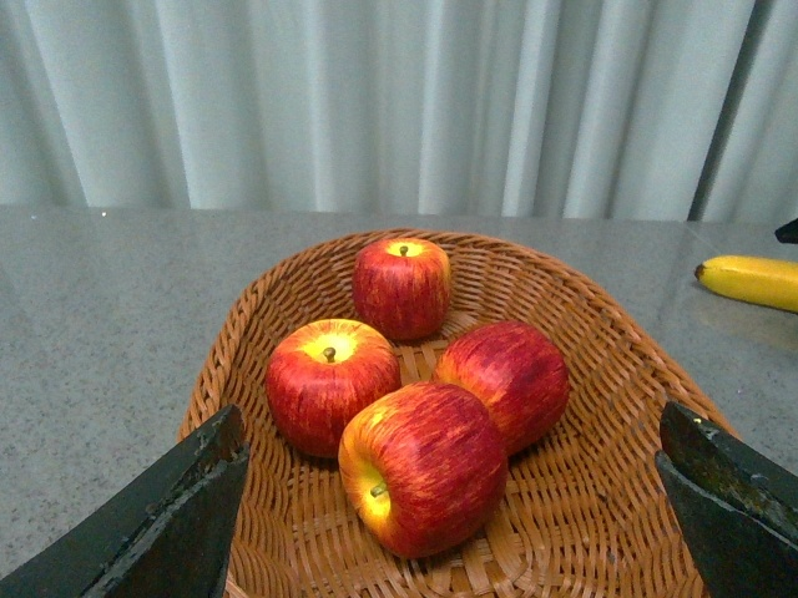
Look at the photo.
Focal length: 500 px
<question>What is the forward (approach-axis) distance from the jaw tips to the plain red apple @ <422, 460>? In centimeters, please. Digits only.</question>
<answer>5.9</answer>
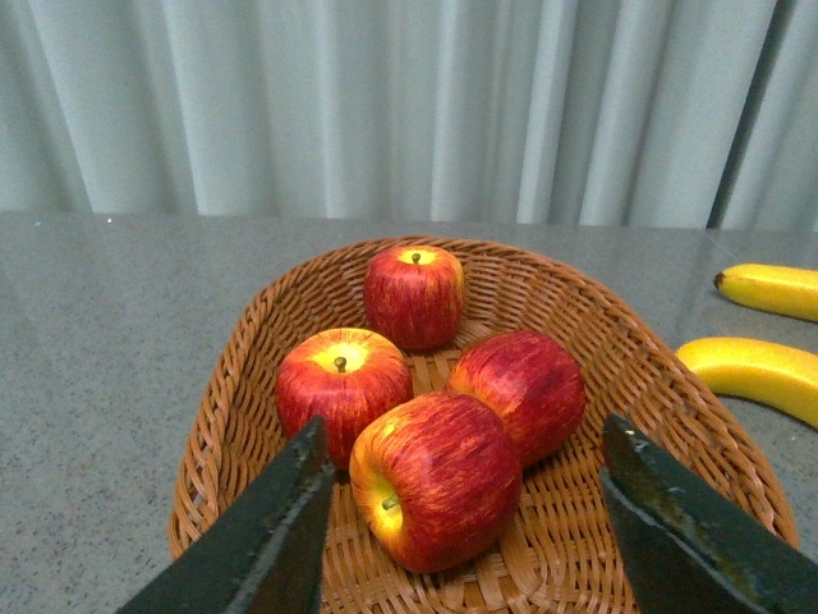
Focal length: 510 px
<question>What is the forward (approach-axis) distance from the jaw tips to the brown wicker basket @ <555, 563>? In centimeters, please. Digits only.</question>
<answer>6.3</answer>
